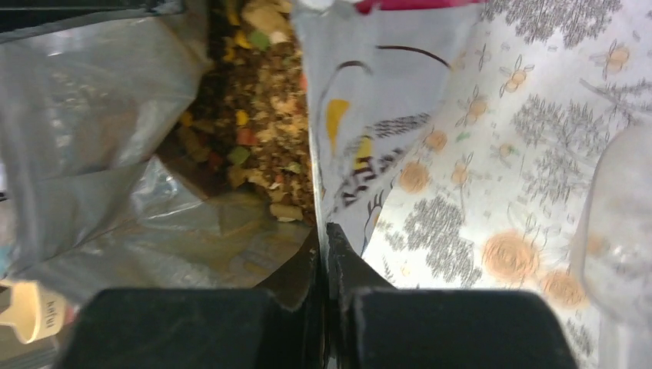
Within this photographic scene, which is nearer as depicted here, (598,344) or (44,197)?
(44,197)

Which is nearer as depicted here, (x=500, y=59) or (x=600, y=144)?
(x=600, y=144)

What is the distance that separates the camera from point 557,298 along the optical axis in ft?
0.83

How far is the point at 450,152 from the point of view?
11.63 inches

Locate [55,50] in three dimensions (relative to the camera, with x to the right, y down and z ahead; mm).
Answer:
(-108, -54, 130)

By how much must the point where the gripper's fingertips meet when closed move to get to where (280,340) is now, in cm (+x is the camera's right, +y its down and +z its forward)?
(-0.5, 0.0, -10.9)

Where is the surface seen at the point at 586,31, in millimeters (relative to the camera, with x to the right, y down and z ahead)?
(187, -114, 239)

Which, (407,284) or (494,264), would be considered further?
(407,284)

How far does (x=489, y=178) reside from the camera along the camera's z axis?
0.28 metres

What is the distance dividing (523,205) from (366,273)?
0.23 meters

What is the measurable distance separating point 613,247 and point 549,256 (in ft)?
0.13

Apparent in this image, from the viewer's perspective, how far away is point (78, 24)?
0.13 m

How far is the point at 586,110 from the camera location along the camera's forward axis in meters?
0.24

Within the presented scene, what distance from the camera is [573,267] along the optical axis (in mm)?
247

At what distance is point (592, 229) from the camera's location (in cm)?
24.0

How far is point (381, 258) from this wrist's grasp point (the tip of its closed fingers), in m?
0.20

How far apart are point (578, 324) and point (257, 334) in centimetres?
30.2

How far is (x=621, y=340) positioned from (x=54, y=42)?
36.9cm

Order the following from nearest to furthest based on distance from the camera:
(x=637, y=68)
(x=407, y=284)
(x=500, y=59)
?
(x=637, y=68) < (x=500, y=59) < (x=407, y=284)

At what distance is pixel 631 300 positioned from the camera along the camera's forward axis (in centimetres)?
22.9

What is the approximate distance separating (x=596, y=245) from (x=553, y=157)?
70mm

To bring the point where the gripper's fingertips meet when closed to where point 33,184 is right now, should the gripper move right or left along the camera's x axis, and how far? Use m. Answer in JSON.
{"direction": "left", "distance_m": 0.133}

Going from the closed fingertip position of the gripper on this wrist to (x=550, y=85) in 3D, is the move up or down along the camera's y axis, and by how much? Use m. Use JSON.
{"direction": "up", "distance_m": 0.097}

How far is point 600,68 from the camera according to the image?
235mm

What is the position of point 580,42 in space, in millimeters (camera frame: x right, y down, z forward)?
(184, -107, 241)

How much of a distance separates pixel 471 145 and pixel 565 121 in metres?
0.07

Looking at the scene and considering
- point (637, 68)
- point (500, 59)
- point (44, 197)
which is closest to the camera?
point (44, 197)
